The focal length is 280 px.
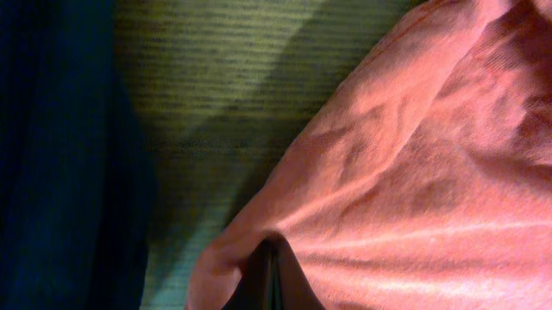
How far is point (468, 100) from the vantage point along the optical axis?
96 mm

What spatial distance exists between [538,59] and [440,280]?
85mm

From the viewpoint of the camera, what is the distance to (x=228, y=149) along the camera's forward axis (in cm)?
9.6

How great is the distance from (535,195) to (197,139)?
0.391 feet

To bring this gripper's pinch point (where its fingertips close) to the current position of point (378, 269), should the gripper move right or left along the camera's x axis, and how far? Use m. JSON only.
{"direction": "right", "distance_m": 0.038}

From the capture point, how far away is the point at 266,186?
9.1 centimetres

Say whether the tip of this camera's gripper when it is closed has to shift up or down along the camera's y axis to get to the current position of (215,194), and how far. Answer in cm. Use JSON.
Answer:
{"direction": "up", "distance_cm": 2.0}

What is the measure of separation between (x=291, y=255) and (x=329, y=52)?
0.215 feet

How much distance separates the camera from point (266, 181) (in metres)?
0.099

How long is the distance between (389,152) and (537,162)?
57mm

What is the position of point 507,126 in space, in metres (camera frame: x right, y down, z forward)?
(0.082, -0.010, 0.098)

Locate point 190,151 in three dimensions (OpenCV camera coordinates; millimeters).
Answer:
(-29, -2, 95)

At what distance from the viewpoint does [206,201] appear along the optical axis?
0.322 feet

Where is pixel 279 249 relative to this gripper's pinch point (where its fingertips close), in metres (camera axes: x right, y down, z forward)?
(0.002, -0.006, -0.012)

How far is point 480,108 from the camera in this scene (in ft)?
0.317

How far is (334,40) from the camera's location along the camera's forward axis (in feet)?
0.304

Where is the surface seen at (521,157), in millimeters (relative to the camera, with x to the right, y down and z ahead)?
(88, 1, 100)

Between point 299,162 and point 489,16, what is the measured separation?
0.075 metres

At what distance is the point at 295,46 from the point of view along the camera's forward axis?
92 millimetres

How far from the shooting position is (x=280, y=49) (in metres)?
0.092

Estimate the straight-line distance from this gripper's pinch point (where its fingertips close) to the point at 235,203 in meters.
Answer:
0.022

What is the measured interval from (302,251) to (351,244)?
17 mm
